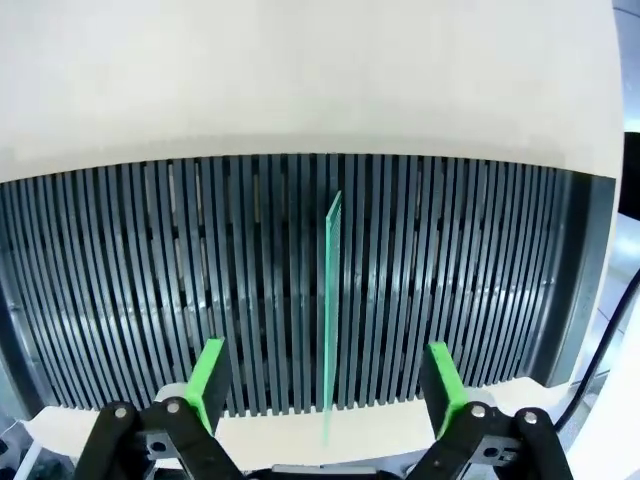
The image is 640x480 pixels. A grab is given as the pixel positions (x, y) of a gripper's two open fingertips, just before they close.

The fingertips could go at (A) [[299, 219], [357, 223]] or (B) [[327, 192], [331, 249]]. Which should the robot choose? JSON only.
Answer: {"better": "A", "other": "slips"}

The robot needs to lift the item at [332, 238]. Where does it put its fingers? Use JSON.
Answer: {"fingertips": [[303, 245], [353, 246]]}

